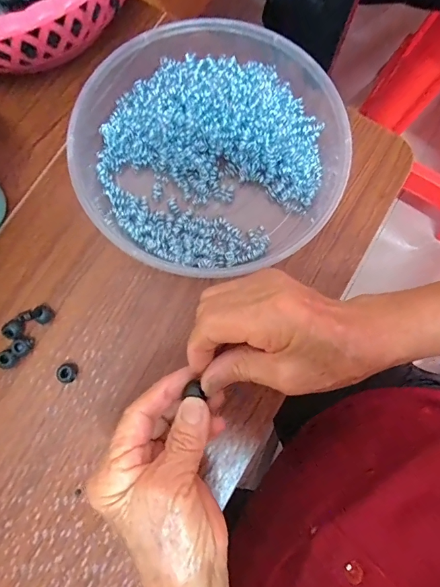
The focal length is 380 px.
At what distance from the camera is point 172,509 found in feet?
0.646

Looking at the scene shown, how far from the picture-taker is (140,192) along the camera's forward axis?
0.349 metres

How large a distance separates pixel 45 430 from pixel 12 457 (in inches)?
1.24

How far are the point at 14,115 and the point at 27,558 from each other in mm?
383

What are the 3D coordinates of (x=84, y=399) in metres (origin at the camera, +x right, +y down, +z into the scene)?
(-0.112, 0.087, 0.310)

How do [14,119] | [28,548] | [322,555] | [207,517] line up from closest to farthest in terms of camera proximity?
1. [207,517]
2. [322,555]
3. [28,548]
4. [14,119]

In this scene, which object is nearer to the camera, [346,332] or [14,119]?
[346,332]

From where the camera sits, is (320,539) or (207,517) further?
(320,539)

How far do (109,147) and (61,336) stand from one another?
0.172m

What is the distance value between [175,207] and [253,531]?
29.4cm

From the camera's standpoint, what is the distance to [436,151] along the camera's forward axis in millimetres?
998

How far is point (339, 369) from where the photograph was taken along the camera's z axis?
0.203 meters

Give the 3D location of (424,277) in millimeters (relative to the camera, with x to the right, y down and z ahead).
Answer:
(510, -40, 939)

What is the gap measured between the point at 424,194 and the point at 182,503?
0.852m

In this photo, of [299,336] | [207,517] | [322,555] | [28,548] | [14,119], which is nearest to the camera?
[299,336]

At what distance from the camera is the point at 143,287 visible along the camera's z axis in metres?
0.329

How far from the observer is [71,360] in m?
0.312

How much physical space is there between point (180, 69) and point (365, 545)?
39.7 centimetres

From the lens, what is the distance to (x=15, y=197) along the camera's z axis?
0.349 meters

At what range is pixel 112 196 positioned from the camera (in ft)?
1.091

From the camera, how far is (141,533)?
19.4 centimetres

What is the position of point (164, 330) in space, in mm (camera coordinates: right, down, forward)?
(-48, 32, 327)
